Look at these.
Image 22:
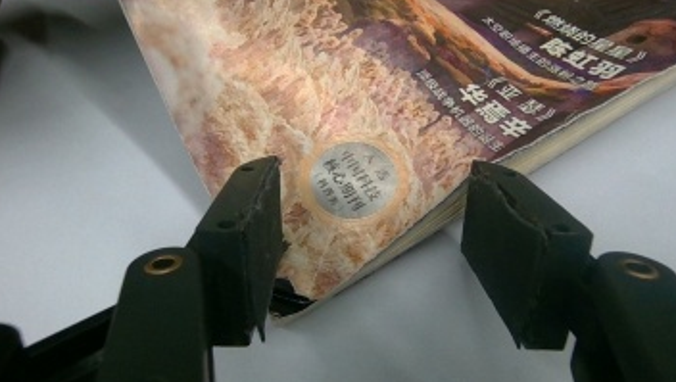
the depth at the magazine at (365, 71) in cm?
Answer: 13.9
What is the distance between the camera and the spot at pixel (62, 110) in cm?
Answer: 14.3
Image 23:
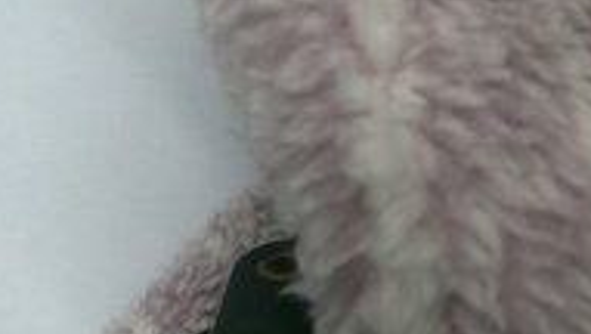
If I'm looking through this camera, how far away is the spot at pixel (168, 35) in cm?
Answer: 14.2
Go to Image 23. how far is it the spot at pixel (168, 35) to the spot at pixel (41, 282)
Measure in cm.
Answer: 5.2
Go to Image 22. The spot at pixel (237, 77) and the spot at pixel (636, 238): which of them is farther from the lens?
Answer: spot at pixel (237, 77)
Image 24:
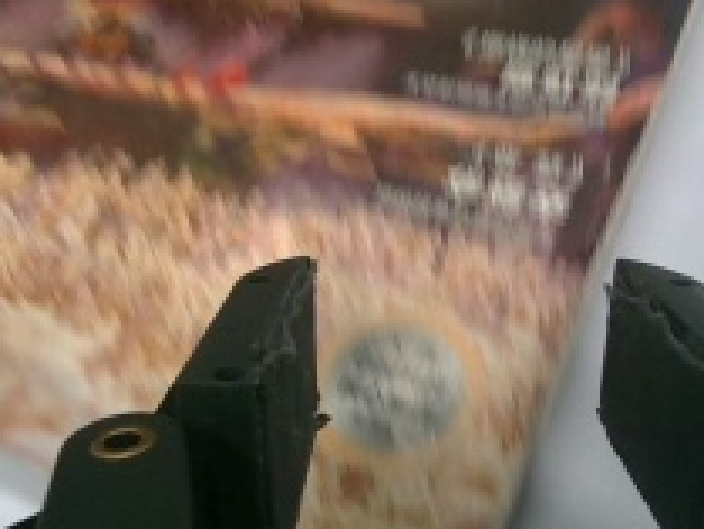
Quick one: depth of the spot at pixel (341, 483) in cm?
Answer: 11.5
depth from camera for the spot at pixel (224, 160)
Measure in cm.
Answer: 15.8
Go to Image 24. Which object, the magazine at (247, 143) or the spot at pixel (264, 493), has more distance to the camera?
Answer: magazine at (247, 143)
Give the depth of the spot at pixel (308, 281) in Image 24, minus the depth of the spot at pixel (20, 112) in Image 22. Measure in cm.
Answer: -4.9
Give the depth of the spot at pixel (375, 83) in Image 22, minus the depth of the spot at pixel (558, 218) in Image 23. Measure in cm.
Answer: 7.8
